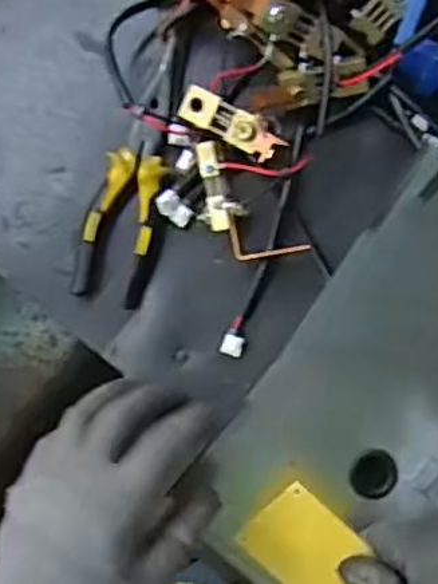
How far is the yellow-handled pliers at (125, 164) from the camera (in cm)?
56.7
